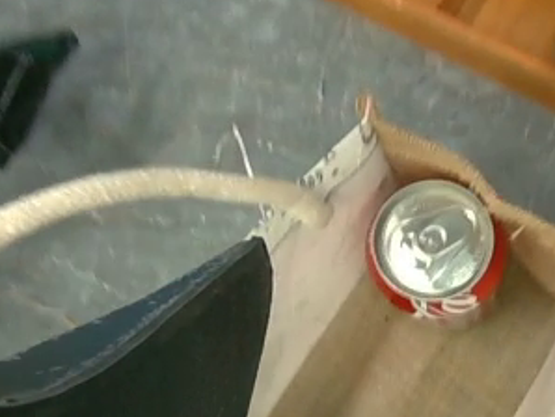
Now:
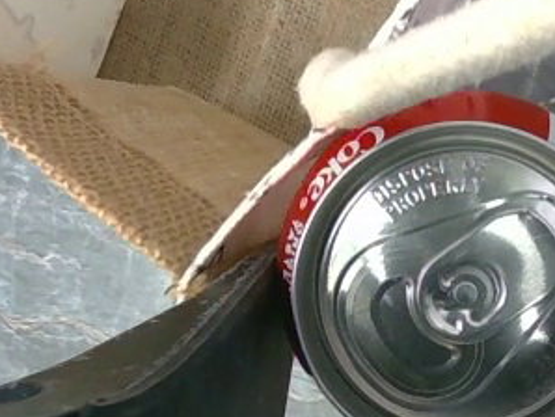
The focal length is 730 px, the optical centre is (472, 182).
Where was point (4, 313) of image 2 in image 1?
out of view
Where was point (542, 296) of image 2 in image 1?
out of view
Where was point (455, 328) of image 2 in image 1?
out of view
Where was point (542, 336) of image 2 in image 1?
out of view
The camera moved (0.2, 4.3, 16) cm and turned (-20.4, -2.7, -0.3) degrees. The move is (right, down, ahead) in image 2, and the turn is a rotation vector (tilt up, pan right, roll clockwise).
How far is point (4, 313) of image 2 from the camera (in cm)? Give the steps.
In image 1: out of view, so can't triangulate
Depth by eye: about 29.2 cm
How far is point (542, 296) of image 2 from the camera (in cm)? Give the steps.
In image 1: out of view, so can't triangulate
Depth by eye: about 11.9 cm
